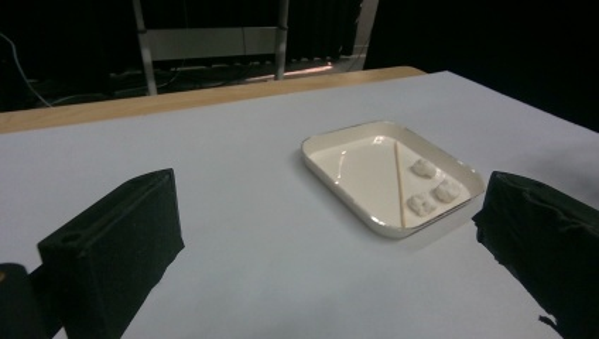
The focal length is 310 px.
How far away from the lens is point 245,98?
0.479 meters

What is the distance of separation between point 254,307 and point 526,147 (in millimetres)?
420

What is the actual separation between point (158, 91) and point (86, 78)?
353 millimetres

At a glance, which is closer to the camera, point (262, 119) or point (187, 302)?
point (187, 302)

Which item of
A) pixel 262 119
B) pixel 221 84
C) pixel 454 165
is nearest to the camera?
pixel 454 165

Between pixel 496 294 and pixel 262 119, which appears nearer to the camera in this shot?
pixel 496 294

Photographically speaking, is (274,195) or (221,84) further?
(221,84)

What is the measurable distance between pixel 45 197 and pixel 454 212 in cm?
35.6

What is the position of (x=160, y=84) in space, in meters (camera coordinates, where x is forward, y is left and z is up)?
(1.789, 0.808, 0.500)

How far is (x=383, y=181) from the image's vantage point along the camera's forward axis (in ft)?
1.023

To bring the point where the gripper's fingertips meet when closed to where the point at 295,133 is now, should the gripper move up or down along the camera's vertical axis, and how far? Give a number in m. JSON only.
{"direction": "up", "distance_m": 0.050}

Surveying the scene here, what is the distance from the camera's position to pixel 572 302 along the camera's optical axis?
6.1 centimetres

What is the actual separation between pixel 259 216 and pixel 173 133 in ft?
0.527

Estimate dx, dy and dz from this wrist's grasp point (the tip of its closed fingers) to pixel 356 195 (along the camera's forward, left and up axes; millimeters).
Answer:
(177, -45, -18)

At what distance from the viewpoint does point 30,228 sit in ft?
0.726

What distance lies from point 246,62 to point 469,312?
83.30 inches

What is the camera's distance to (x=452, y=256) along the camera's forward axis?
24.5 centimetres

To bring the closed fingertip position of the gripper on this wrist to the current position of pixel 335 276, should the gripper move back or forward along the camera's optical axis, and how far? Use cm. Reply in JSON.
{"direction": "forward", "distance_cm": 10.6}

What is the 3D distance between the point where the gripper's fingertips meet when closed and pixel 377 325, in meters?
0.129

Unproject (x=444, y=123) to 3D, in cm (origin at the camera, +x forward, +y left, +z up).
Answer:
(44.4, -21.3, 6.6)

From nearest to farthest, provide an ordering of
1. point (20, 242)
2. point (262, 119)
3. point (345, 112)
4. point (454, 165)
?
point (20, 242) → point (454, 165) → point (262, 119) → point (345, 112)

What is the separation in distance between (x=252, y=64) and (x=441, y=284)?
209.7cm

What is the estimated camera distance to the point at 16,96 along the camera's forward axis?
4.173 ft

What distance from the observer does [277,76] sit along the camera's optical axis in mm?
1856

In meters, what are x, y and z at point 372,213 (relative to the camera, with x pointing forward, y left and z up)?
(0.271, -0.066, -0.040)

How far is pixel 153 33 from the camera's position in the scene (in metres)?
1.483

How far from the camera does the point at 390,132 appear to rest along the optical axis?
382 mm
